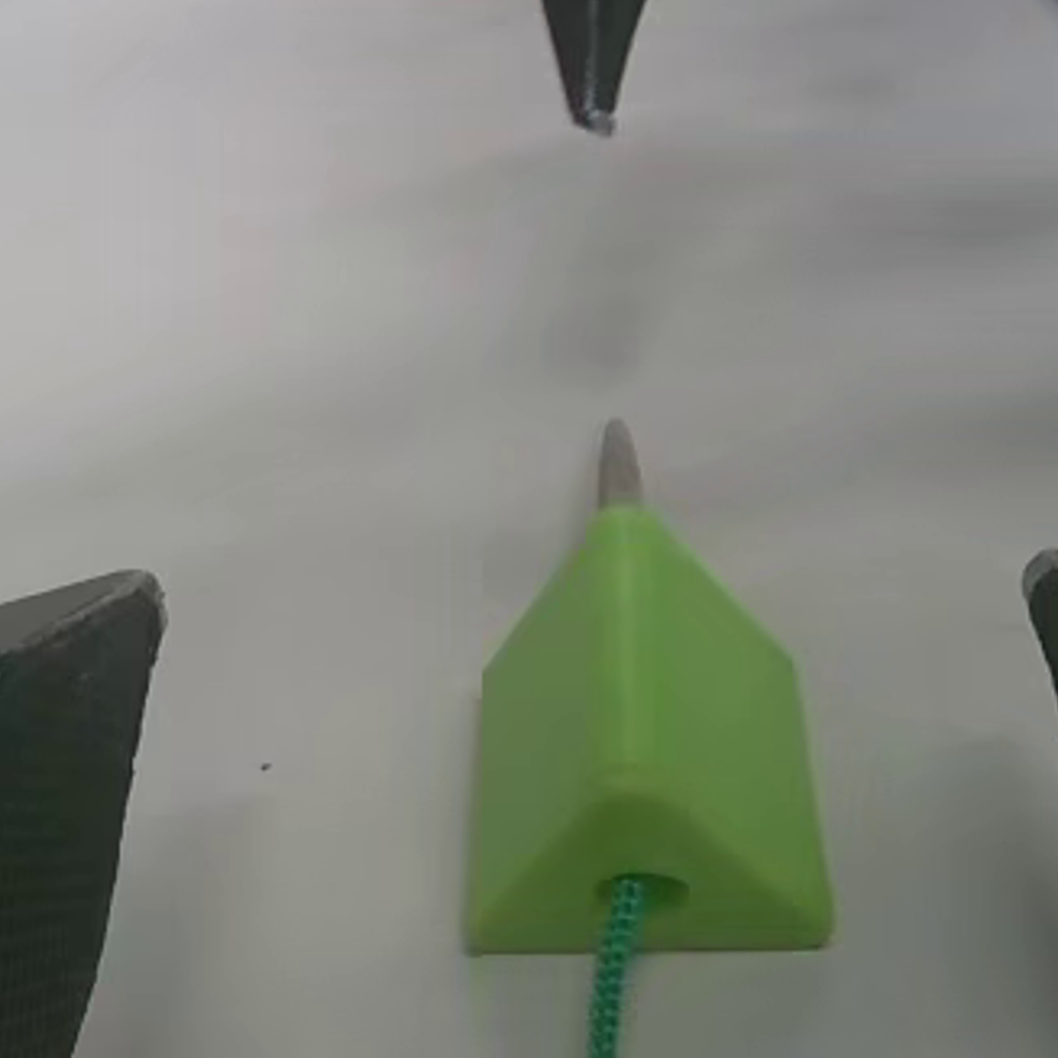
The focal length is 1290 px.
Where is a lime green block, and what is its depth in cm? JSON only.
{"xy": [648, 745], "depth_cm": 9.8}
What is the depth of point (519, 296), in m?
0.176
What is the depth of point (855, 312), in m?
0.164
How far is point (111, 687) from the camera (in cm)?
9.0
